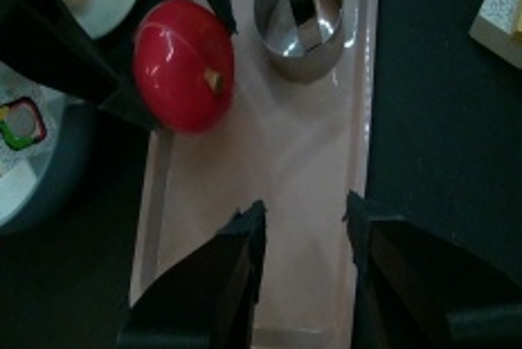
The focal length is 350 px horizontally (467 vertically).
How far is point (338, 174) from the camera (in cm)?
23.4
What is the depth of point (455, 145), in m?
0.217
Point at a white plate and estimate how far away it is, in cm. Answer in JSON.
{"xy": [298, 149], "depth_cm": 24.4}
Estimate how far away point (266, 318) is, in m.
0.232
